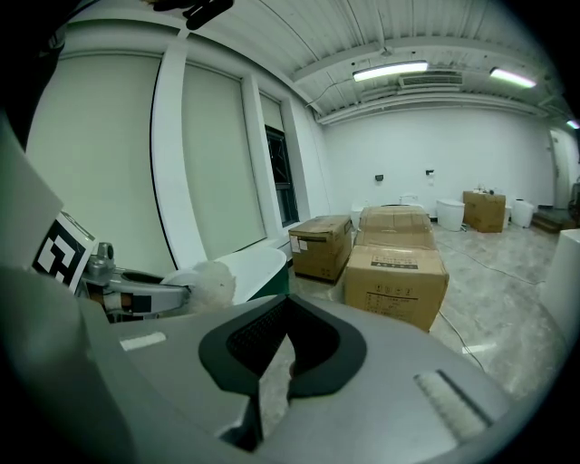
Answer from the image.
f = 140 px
Is the camera closer to the bathtub located at (257, 262) than to the spot at (281, 111)?
yes
What distance separates the spot at (392, 233) from the camera? No need to be exact.
82 centimetres
Find the distance between the spot at (349, 251) and the camera. No need to be exact.
157 centimetres
